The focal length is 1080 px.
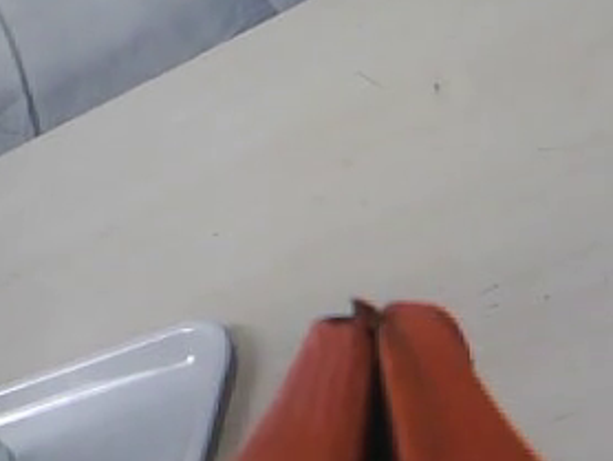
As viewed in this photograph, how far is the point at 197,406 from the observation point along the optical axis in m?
0.46

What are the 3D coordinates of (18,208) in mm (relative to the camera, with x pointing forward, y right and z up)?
(706, -182, 15)

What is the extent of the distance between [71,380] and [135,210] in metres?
0.13

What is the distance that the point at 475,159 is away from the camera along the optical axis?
47.6cm

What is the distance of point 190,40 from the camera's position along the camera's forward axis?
783mm

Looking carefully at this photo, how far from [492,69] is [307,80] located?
133 millimetres

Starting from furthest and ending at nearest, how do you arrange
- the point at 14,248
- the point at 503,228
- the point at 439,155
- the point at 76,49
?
the point at 76,49
the point at 14,248
the point at 439,155
the point at 503,228

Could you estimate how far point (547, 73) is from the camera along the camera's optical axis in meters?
0.49

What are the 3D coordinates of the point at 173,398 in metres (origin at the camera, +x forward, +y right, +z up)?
(0.471, -0.055, -0.069)

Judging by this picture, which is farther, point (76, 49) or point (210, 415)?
point (76, 49)

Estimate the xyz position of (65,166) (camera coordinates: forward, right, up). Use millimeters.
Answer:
(718, -156, 42)

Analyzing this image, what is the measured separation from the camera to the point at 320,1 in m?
0.69

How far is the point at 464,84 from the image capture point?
0.53 meters

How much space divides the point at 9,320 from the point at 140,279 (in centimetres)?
8.8

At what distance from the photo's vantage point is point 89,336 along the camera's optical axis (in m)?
0.55

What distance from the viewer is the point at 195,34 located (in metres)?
0.78

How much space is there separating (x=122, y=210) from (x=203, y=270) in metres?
0.11

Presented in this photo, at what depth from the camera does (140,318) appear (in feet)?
1.75

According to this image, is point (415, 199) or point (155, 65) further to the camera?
point (155, 65)

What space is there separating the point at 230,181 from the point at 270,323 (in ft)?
0.42

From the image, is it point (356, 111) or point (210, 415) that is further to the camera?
point (356, 111)

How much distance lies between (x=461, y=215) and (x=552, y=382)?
0.350 feet

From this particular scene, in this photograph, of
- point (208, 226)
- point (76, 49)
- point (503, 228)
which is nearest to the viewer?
point (503, 228)
